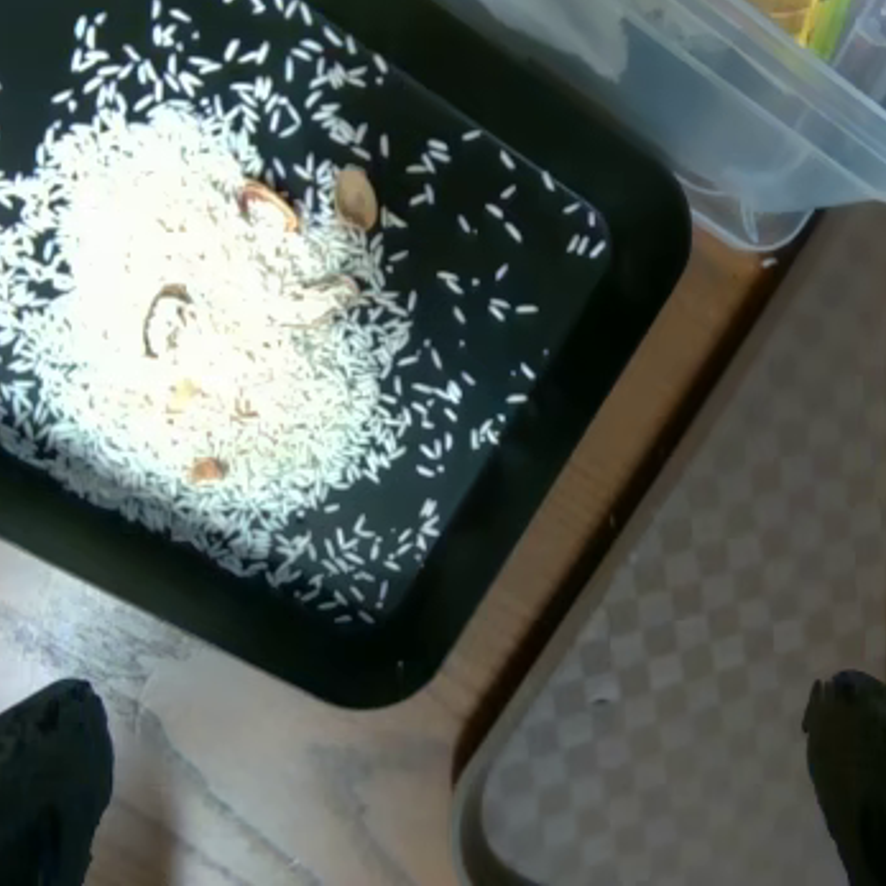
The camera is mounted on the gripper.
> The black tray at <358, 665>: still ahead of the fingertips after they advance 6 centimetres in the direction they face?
Yes
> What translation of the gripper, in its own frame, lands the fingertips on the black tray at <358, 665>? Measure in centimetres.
You'd move 3.0 centimetres left, 11.4 centimetres down and 13.5 centimetres forward.
